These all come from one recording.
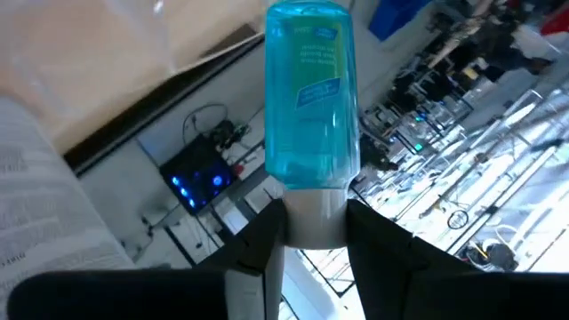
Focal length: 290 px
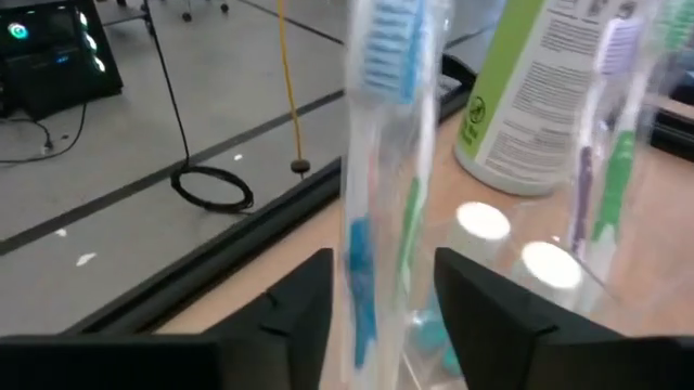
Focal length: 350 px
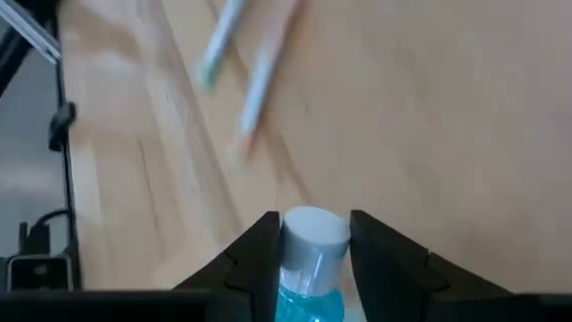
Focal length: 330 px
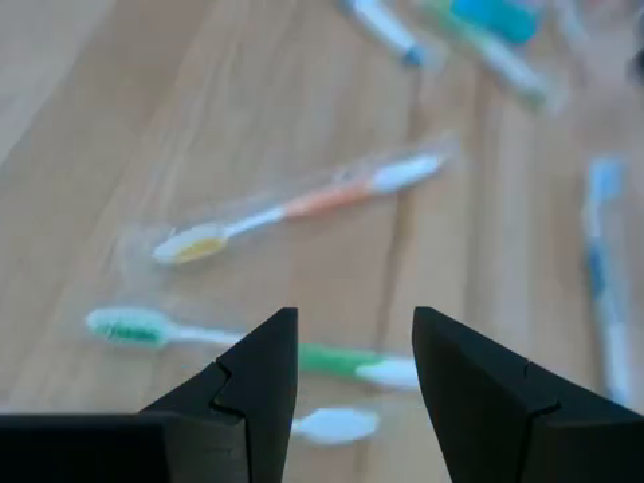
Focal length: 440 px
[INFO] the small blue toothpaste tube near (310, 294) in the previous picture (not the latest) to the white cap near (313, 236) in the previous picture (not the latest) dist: 0.020 m
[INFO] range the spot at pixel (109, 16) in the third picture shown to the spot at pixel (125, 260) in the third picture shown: 0.276 m
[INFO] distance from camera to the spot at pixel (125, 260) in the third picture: 0.249 m
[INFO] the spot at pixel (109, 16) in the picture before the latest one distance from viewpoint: 0.367 m
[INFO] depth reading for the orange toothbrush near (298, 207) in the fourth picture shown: 0.222 m
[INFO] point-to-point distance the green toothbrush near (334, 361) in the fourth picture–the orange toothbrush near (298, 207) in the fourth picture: 0.078 m
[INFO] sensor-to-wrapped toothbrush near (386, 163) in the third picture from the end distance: 0.121 m
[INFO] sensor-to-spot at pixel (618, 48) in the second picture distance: 0.174 m
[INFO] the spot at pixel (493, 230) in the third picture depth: 0.124 m
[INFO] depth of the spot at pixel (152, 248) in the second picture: 1.214 m
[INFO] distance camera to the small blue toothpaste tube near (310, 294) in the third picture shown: 0.100 m
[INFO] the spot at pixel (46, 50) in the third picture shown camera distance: 0.434 m
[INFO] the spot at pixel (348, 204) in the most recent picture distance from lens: 0.235 m
